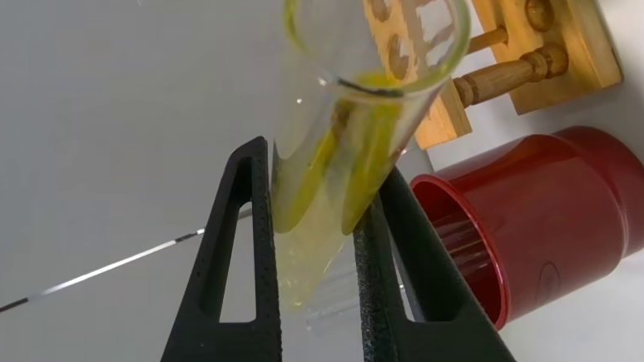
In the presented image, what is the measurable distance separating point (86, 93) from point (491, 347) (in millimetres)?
401

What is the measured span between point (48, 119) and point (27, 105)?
20mm

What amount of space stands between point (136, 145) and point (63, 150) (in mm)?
57

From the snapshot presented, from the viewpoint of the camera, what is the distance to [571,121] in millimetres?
296

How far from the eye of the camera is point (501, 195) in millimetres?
244

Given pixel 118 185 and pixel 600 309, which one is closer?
pixel 600 309

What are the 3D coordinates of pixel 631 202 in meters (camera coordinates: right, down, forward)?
(0.137, 0.010, 0.256)

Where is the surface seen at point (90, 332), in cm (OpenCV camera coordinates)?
(-18.1, 11.8, 40.2)

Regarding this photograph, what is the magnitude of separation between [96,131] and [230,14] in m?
0.144

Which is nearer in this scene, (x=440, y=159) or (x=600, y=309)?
(x=600, y=309)

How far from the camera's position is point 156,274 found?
0.414 metres

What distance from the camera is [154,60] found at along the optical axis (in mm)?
420

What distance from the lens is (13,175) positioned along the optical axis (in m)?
0.394

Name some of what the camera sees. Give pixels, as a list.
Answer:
- tube (354, 122)

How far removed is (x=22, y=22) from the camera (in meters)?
0.398

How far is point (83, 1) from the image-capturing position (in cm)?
40.9

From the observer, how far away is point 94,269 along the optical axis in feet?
1.327

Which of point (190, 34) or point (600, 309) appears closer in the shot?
point (600, 309)
